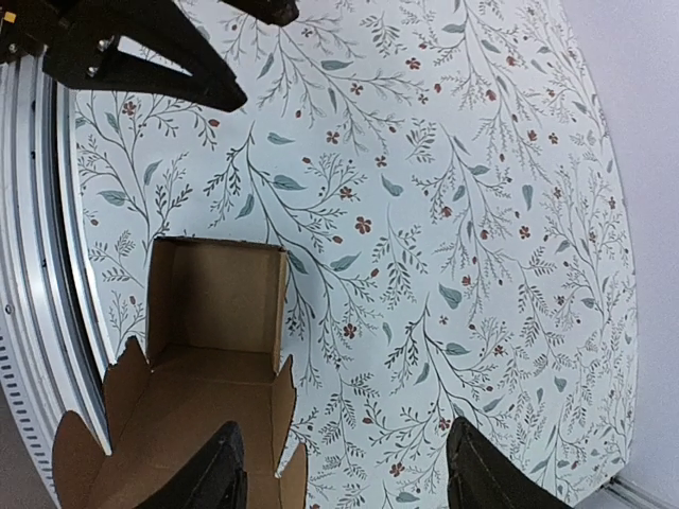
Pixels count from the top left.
Camera distance of the surface at <555, 276>? Tell me briefly.
Maybe 40.3 cm.
Camera distance of the surface at <281, 240>? Tell me briefly.
Maybe 33.8 cm.
Camera distance of the surface at <335, 79>? Tell me briefly.
Maybe 35.0 cm.
Camera distance of the surface at <282, 46>? Tell me briefly.
Maybe 33.9 cm.
Camera distance of the surface at <150, 248>? Tell me briefly.
Maybe 31.3 cm.
Camera distance of the surface at <505, 476>? Tell me briefly.
Maybe 6.0 cm.
